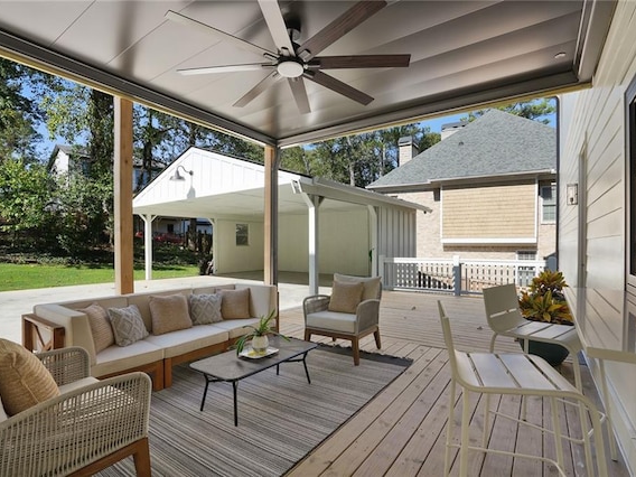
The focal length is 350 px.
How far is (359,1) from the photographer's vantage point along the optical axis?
2.21 meters

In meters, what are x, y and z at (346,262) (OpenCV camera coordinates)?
(1.12, 0.93, 13.38)

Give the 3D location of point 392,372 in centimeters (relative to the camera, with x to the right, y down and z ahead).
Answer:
(78, 140, 360)

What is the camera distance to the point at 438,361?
3922 mm

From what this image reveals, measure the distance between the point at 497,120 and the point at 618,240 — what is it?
1198 centimetres

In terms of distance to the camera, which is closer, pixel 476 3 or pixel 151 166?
pixel 476 3

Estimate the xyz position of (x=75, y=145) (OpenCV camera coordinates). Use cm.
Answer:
(-846, -327, 1229)

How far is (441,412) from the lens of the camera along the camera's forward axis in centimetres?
273

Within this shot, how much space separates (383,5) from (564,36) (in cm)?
178

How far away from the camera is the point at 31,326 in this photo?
124 inches

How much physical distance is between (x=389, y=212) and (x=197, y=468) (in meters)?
9.19

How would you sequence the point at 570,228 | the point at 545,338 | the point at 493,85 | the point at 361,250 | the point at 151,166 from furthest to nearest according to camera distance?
the point at 151,166, the point at 361,250, the point at 570,228, the point at 493,85, the point at 545,338

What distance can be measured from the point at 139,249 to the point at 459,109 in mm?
13770

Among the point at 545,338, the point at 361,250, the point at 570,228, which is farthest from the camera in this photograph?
the point at 361,250

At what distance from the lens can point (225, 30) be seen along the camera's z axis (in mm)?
2805

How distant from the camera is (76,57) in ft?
10.6

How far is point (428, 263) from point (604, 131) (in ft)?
20.9

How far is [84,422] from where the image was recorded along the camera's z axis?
1678 millimetres

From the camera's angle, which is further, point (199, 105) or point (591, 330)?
point (199, 105)

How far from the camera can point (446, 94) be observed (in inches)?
158

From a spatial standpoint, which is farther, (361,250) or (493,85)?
(361,250)

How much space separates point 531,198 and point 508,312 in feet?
31.4

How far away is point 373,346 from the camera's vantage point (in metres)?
4.50
